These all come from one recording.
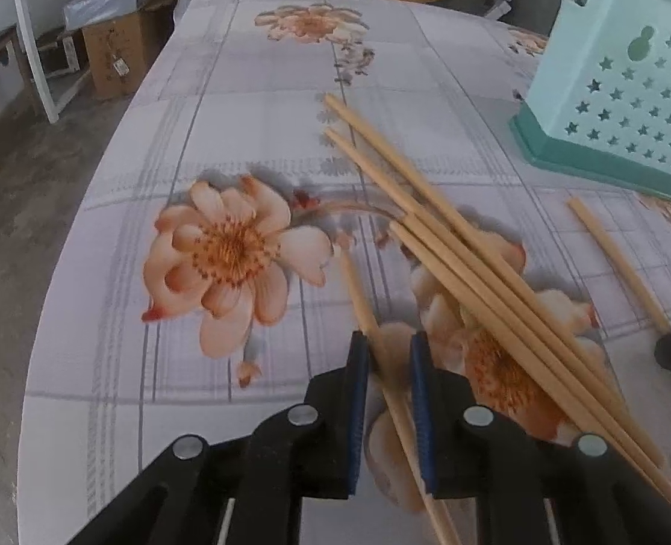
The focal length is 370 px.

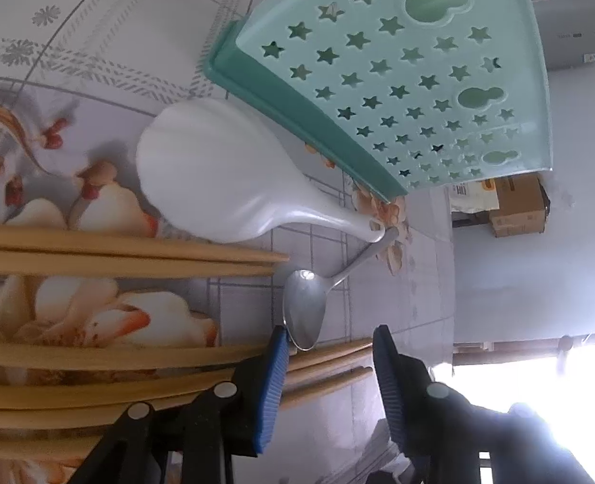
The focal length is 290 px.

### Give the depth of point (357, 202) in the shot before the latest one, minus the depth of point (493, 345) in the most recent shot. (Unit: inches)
-40.4 inches.

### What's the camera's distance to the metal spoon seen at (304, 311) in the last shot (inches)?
5.7 inches.

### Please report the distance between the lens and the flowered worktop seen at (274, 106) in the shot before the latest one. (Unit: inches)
8.4 inches.

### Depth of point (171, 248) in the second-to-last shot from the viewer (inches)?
5.9 inches.

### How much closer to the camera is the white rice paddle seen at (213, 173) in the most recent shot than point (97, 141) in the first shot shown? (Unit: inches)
30.9 inches.

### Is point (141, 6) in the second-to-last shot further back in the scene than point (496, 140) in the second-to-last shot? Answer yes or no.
Yes.

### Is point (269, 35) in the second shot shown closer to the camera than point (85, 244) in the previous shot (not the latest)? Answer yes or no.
Yes.

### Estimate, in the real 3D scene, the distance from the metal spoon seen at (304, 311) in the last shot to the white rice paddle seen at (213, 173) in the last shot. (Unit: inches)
3.1 inches.

